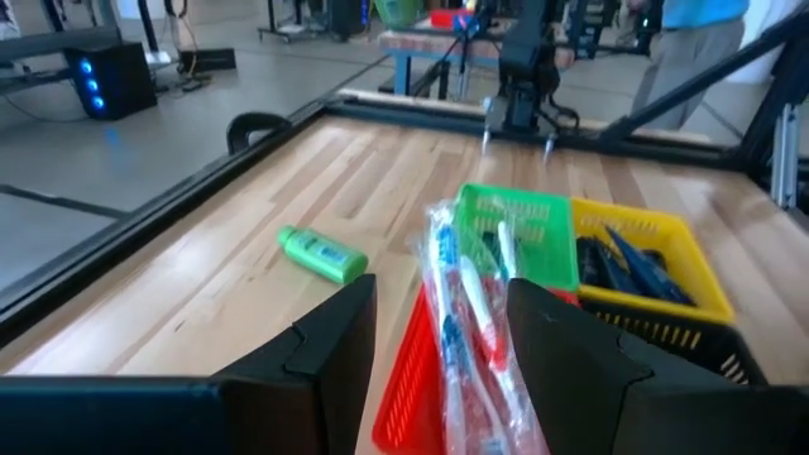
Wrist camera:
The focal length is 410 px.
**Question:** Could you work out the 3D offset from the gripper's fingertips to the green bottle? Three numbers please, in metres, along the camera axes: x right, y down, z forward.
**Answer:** (-0.100, 0.000, 0.282)

